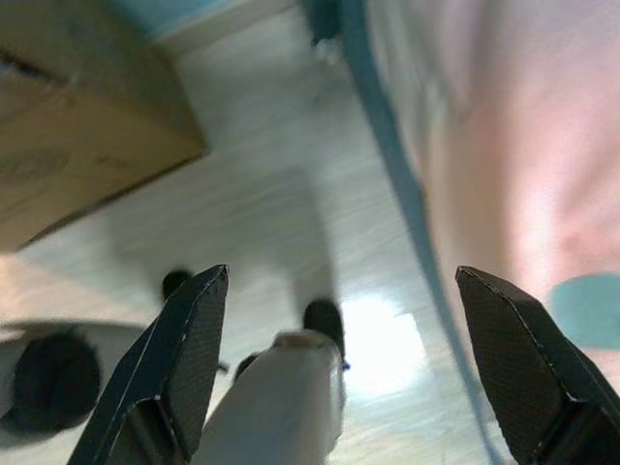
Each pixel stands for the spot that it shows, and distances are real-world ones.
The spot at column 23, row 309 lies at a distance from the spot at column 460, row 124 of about 0.750 meters.
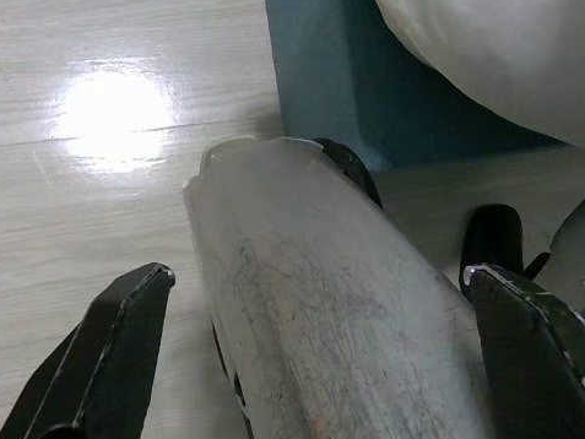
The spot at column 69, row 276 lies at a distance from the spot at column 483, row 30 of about 0.458 meters.
